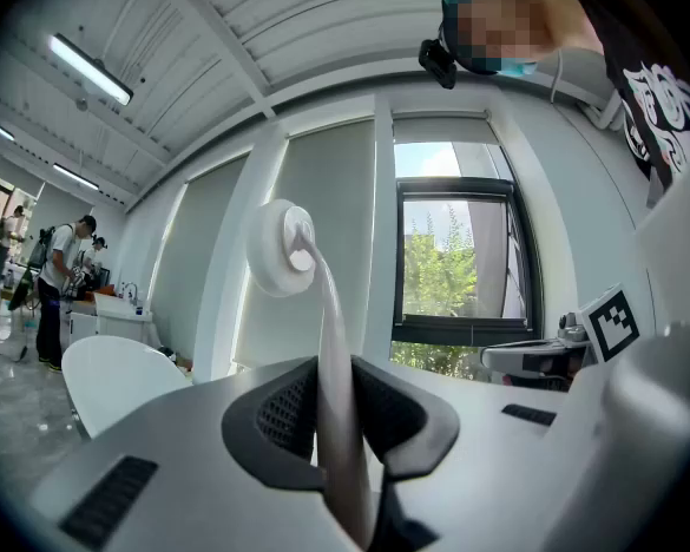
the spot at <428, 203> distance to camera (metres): 1.06
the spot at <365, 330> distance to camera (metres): 0.64
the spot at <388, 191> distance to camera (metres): 0.74
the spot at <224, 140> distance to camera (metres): 1.49
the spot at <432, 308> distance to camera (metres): 0.92
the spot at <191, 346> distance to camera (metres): 1.20
